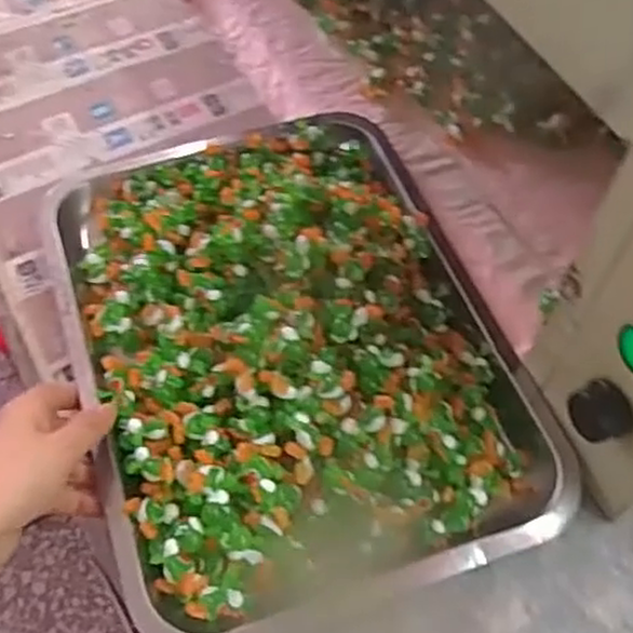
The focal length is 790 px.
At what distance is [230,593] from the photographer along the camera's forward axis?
1.379 ft

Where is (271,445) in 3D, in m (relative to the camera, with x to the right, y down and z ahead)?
(-0.026, 0.073, 0.445)

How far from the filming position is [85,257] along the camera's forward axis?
1.779 feet

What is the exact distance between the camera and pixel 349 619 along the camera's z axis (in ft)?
1.394

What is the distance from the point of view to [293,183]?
0.528m

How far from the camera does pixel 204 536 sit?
0.429 m

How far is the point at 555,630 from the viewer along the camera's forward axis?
43.4 centimetres

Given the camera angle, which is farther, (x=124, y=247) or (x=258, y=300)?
(x=124, y=247)

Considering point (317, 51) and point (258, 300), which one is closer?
point (258, 300)

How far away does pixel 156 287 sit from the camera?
1.695 feet

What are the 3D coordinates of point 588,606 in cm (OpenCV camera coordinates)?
(14.9, 16.0, 44.1)

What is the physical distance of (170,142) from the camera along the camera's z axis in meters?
0.628

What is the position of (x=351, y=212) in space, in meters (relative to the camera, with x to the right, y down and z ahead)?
(0.022, -0.068, 0.513)

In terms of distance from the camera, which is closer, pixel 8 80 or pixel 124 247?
pixel 124 247

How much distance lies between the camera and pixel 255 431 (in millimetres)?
453

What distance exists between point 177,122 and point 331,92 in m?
0.128

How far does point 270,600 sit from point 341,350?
0.144 m

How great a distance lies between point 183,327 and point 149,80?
283 millimetres

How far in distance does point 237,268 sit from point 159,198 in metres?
0.099

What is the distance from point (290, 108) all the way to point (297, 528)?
1.163 ft

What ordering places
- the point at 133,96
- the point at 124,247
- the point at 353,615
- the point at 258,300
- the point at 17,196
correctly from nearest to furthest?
the point at 353,615
the point at 258,300
the point at 124,247
the point at 17,196
the point at 133,96

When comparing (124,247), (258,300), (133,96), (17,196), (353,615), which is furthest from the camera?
(133,96)

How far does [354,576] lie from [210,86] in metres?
0.424
